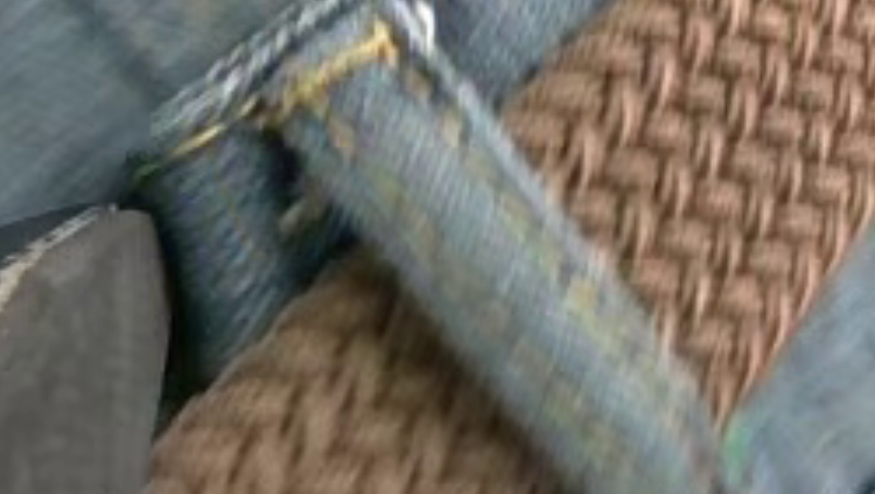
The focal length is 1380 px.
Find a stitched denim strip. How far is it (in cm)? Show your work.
Position in the image: (397, 141)
Edges: (455, 352), (597, 249)
Span in pixels = sqrt((597 - 455)^2 + (352 - 249)^2) = 175 px
True span ≈ 1.2 cm
Distance from the camera = focal length * true span / span in pixels = 1380 * 1.2 / 175 = 9.5 cm
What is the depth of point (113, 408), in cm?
8.3
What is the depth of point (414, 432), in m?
0.09
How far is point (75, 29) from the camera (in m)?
0.11
